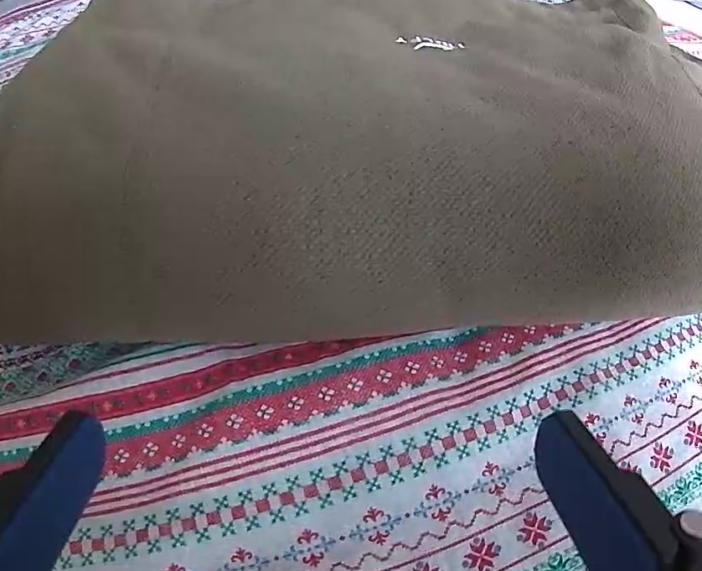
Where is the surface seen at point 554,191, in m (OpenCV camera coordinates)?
(0.078, -0.036, 0.185)

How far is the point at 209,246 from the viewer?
0.172 m

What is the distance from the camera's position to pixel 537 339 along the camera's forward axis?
9.77 inches

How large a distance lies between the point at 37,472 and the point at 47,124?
0.151 m

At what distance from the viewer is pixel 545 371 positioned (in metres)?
0.238

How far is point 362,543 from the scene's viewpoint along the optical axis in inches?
7.44

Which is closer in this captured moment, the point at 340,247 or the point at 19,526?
the point at 19,526

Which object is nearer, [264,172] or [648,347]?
[264,172]

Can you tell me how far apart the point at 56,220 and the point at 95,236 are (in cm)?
1.8

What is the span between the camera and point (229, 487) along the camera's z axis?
0.198 m

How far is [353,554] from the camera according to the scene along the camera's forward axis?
186 millimetres

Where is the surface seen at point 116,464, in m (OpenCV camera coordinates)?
(-0.100, 0.078, 0.196)

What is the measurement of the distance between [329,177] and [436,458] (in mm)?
126

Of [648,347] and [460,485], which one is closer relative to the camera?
[460,485]

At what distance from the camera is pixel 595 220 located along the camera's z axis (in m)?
0.187

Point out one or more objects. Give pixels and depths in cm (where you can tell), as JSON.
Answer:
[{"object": "patterned blanket", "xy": [297, 499], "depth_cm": 19.8}, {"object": "olive-brown fleece garment", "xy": [381, 163]}]

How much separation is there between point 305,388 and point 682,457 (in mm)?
197

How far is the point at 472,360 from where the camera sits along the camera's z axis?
0.239 metres
